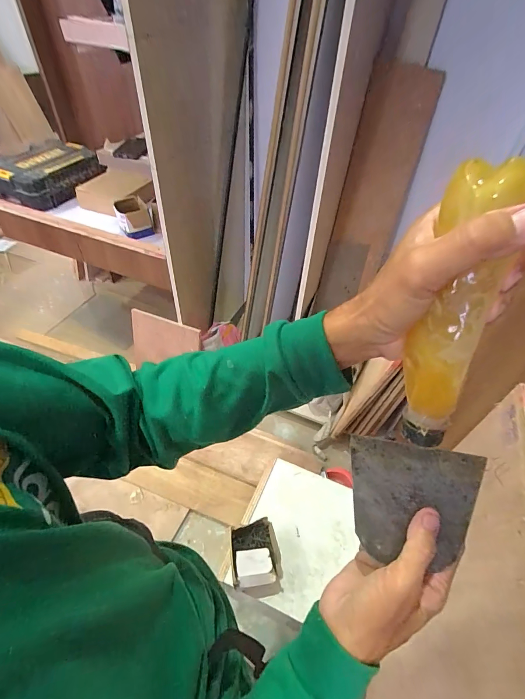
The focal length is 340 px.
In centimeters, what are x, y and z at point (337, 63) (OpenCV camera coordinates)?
(17.7, -66.4, 81.8)

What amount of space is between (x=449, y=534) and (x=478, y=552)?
264mm

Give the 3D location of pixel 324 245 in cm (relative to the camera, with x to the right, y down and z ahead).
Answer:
(28.6, -47.0, 157.2)

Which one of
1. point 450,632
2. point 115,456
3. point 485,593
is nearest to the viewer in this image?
point 115,456

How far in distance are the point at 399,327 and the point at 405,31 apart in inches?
54.30

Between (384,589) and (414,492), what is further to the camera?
(414,492)

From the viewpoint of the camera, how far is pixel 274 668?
258 mm

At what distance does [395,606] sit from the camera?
0.227 meters

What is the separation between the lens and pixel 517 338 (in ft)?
1.944

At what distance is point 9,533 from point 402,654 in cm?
69.0

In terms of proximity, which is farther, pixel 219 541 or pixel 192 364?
pixel 219 541

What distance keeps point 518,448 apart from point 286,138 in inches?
41.99

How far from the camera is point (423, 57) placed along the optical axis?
1.147 meters

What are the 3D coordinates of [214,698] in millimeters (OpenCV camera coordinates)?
(-49, 357, 328)

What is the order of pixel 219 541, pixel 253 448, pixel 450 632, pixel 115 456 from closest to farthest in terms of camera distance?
pixel 115 456, pixel 450 632, pixel 219 541, pixel 253 448

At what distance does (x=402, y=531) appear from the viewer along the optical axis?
0.863ft

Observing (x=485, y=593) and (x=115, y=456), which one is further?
(x=485, y=593)

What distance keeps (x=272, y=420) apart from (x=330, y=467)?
36.4 cm

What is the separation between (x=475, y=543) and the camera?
1.467ft

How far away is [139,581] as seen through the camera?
0.299m

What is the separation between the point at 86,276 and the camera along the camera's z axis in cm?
229.9

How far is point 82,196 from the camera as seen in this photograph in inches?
55.16

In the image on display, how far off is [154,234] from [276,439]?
1019mm
